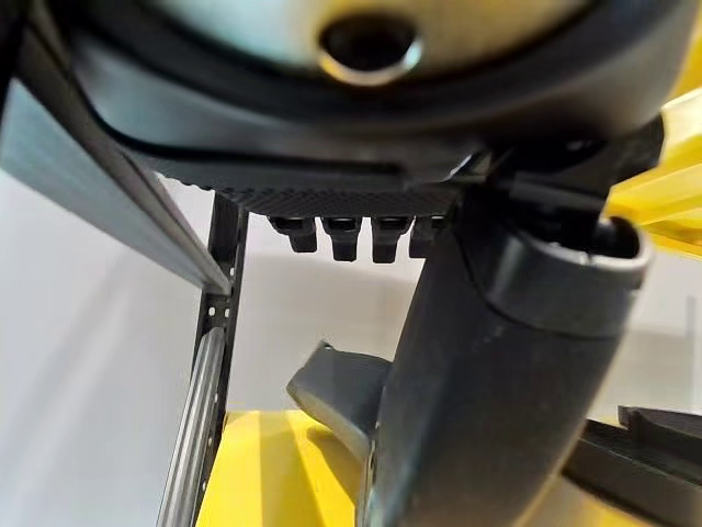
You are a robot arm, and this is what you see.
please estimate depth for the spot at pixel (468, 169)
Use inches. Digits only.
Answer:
2.5
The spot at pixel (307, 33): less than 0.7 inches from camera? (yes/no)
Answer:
No.
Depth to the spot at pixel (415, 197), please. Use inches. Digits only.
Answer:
3.1
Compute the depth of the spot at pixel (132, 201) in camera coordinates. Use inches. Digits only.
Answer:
3.9
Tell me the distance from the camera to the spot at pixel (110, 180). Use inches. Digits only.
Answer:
3.3
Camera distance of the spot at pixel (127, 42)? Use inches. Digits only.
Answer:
1.8
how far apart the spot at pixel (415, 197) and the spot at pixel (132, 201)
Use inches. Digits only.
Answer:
3.3
